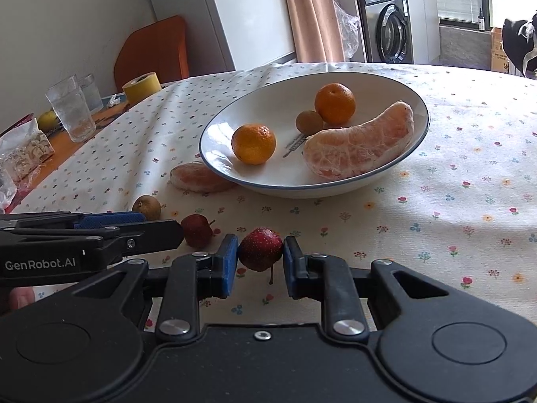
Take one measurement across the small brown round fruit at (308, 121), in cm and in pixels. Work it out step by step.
Real size ≈ 2.6 cm
Endpoints: (297, 128), (320, 116)
Apparent size = √((320 - 297)² + (128 - 116)²) = 26 px
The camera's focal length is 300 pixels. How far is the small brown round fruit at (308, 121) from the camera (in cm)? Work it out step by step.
Distance from the camera = focal length × real size / apparent size = 300 × 2.6 / 26 = 30.0 cm
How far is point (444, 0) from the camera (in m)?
1.967
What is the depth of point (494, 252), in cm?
13.7
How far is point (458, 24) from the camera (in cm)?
197.0
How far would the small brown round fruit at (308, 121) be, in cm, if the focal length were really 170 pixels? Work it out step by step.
Distance from the camera = focal length × real size / apparent size = 170 × 2.6 / 26 = 17.0 cm
